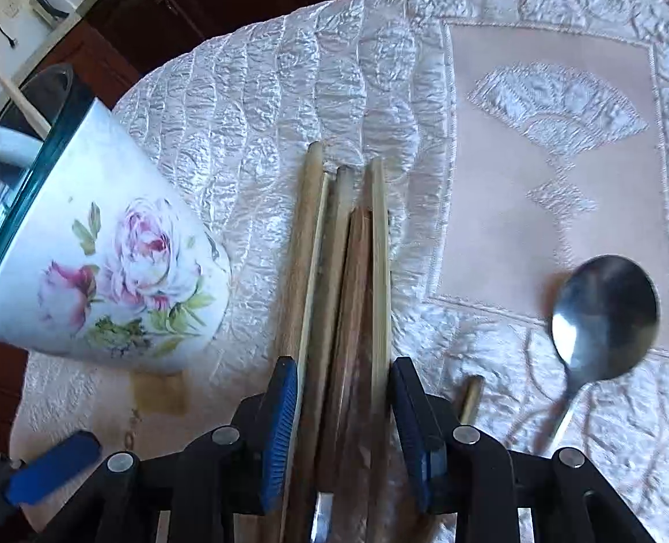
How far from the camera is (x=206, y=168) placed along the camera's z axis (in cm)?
21.6

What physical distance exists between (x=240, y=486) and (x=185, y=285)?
100mm

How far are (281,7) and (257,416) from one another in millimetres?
920

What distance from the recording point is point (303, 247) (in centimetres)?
15.5

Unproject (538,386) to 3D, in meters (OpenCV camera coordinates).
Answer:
(0.067, 0.038, 0.098)

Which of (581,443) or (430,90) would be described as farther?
(430,90)

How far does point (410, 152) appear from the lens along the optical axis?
0.152 metres

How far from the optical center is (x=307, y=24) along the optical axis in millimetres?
171

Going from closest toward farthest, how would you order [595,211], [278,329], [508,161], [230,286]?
[595,211] < [508,161] < [278,329] < [230,286]

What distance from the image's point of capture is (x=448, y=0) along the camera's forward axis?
12.9 centimetres

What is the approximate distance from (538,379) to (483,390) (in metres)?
0.019

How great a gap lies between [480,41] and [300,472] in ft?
0.641

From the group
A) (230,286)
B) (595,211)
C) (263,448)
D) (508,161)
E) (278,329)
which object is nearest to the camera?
(263,448)

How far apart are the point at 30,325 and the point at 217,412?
0.090 metres

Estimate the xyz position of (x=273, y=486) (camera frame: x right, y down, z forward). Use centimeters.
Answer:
(-1.4, 5.0, 7.1)

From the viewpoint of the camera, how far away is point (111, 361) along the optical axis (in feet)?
0.435

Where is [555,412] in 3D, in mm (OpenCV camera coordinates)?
(72, 45, 92)

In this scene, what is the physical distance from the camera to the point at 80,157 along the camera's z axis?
90mm

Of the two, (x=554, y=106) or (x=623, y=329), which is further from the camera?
(x=554, y=106)

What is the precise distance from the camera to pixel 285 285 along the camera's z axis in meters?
0.159

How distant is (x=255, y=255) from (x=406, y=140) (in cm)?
9.2

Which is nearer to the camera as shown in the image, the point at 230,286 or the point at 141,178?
the point at 141,178

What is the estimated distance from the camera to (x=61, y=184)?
84 mm
